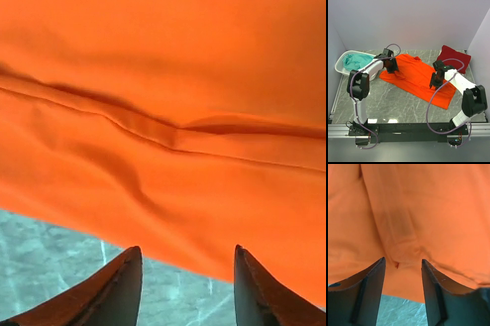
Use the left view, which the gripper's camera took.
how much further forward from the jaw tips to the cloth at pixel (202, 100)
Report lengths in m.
0.078
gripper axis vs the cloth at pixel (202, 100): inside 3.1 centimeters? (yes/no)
yes
